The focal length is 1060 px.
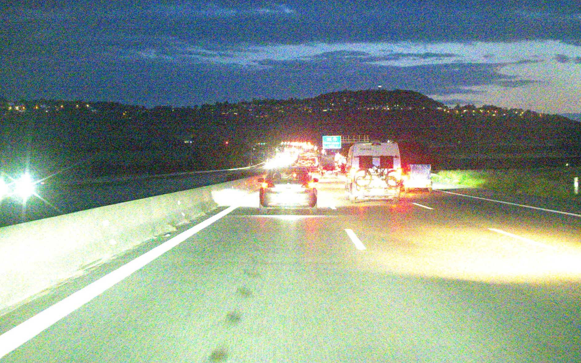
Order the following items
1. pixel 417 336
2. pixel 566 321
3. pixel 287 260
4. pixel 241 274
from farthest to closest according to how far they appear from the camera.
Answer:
pixel 287 260 > pixel 241 274 > pixel 566 321 > pixel 417 336

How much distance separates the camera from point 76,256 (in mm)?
14530

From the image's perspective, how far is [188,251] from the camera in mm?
18175

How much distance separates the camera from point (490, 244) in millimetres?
20172

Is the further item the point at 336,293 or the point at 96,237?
the point at 96,237

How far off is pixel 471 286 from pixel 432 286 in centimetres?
48

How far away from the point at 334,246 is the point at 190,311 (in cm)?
870

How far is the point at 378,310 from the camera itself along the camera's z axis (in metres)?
11.0

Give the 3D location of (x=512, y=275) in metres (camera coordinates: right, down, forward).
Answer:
(3.03, 1.28, 14.49)

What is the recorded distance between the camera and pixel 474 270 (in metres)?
15.2

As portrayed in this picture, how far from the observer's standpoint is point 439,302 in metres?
11.7

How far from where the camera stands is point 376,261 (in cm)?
1661

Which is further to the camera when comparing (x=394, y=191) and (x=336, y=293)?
(x=394, y=191)

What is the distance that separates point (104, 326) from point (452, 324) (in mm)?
3305

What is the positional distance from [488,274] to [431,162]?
44.1 meters

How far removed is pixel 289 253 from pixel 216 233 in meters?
5.09

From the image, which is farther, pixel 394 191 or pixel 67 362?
pixel 394 191

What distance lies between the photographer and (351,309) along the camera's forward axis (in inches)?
437

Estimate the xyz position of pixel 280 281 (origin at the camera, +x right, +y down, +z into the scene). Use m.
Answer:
(-0.13, 1.29, 13.65)

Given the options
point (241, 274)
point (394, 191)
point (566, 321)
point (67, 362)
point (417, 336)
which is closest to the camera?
point (67, 362)

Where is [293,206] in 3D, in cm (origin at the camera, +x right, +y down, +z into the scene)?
(9, 73, 3078)

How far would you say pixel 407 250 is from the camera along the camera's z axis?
1878 centimetres

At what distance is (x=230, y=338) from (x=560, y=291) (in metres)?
5.15
